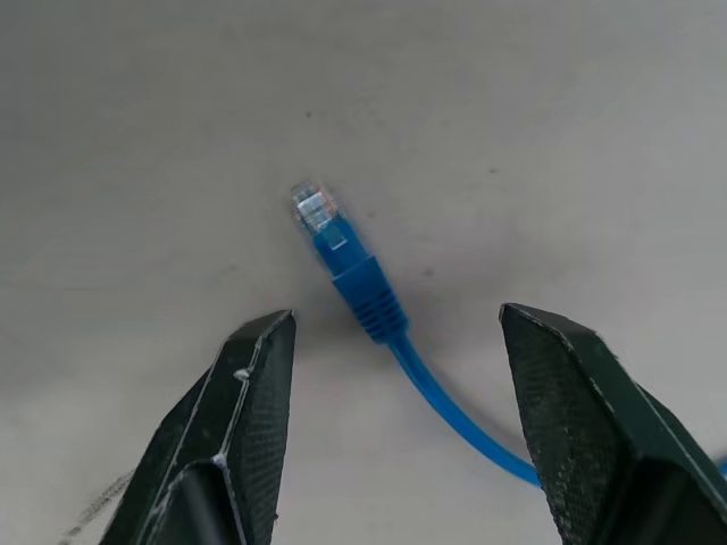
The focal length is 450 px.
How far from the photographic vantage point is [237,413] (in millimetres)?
65

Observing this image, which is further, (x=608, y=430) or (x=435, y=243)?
(x=435, y=243)

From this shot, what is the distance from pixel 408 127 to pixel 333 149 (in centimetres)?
1.8

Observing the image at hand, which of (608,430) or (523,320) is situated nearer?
(608,430)

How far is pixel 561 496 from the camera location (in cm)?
7.3

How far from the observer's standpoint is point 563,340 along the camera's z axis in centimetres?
7.2

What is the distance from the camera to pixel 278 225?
0.103 meters

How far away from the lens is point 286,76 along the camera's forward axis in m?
0.095

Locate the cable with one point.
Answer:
[361, 284]

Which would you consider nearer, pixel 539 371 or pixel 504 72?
pixel 539 371

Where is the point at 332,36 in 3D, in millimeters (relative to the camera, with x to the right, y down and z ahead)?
(-6, -51, 95)

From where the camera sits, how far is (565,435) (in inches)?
2.91

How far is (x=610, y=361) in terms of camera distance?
6.9cm

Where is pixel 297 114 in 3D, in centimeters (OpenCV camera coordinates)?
(-1.4, -3.5, 9.7)

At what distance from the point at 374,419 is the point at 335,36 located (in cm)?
8.9

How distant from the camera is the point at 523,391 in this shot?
0.090m

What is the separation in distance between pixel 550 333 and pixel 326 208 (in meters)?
0.053

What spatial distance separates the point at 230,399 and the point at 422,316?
55mm
